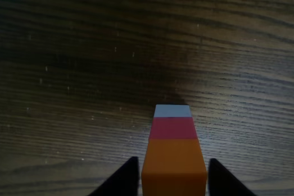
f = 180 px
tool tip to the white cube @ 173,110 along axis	0.04 m
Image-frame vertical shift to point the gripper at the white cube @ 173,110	Up
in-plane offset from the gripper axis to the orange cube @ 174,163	Right by 0.00 m, up by 0.02 m
